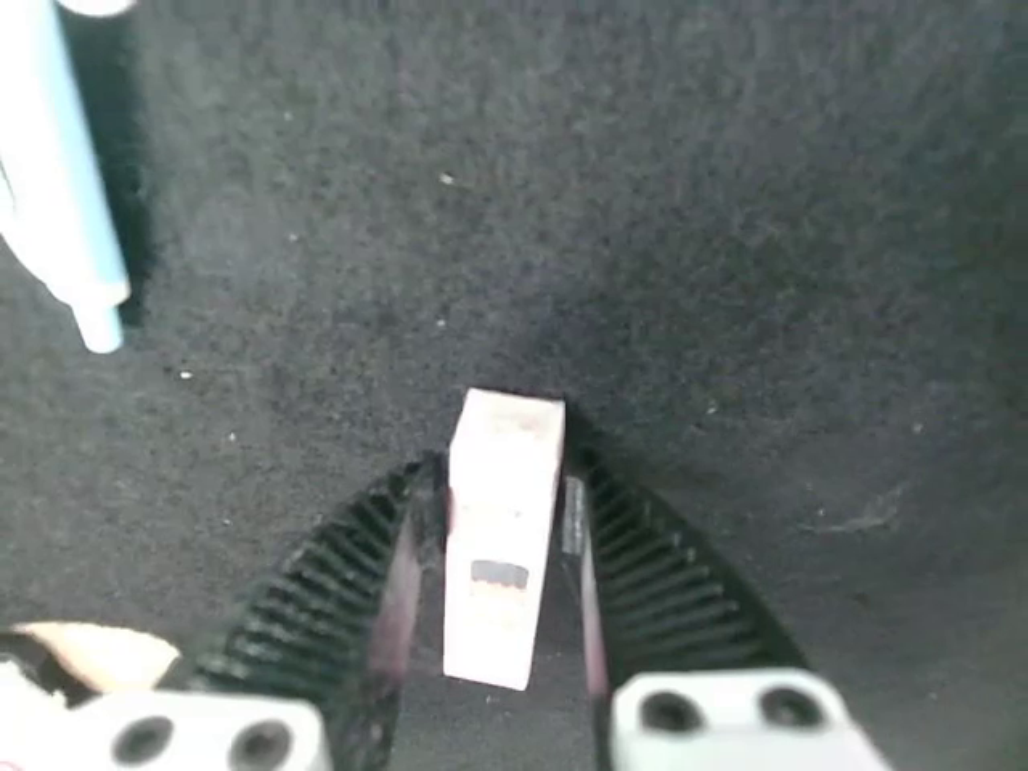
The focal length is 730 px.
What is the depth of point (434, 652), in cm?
16.1
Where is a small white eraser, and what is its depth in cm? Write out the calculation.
Location: (500, 548)
Edges: (449, 533), (548, 545)
Size in pixels = √((548 - 449)² + (545 - 533)²) = 100 px
True size ≈ 1.7 cm
Depth = focal length · true size / size in pixels = 730 · 1.7 / 100 = 12.4 cm
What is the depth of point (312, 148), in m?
0.10
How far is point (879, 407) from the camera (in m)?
0.11
